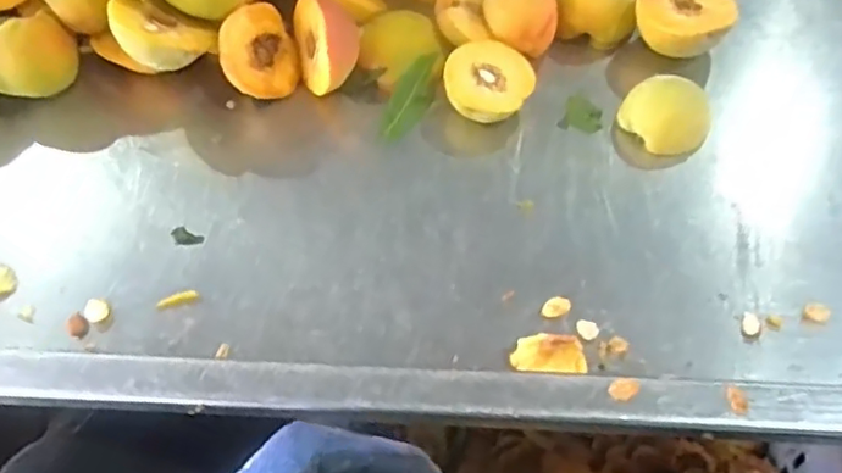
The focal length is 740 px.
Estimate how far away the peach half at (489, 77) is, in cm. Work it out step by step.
Edges: (443, 79), (536, 79)
Actual span ≈ 6.0 cm
Span in pixels = 536 − 443 = 93 px
Depth = focal length × actual span / span in pixels = 740 × 6.0 / 93 = 47.7 cm
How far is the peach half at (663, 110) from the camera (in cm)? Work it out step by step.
Edges: (615, 118), (711, 118)
Actual span ≈ 5.9 cm
Span in pixels = 711 − 615 = 96 px
Depth = focal length × actual span / span in pixels = 740 × 5.9 / 96 = 45.5 cm
